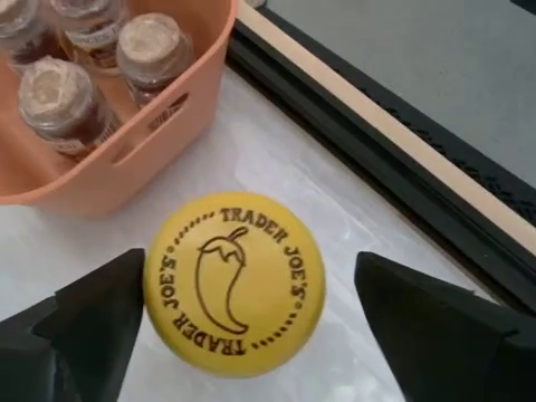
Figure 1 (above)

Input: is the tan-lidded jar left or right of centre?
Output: Left.
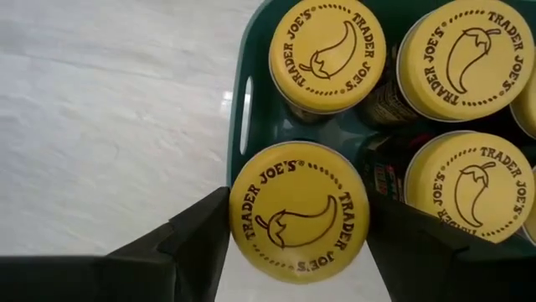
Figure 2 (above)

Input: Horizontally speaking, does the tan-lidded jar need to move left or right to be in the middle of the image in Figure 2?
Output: Left.
